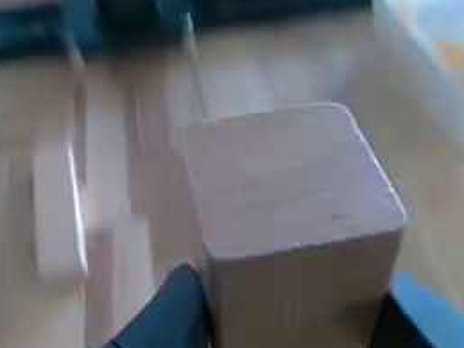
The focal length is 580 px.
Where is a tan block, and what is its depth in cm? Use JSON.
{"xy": [301, 217], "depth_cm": 8.3}
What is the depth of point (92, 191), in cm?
43.1
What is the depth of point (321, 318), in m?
0.093
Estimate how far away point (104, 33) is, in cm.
54.1
